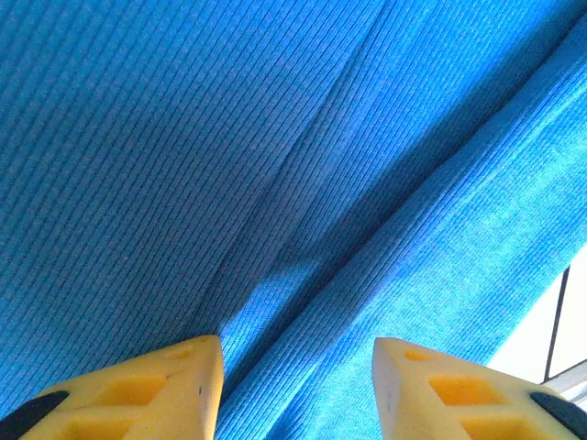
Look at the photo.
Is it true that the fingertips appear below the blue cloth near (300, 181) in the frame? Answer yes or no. Yes.
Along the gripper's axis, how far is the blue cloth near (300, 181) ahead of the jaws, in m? About 0.015 m along the axis.
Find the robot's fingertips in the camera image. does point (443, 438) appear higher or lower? Point (443, 438) is lower in the camera image.
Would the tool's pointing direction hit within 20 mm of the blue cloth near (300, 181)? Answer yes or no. No
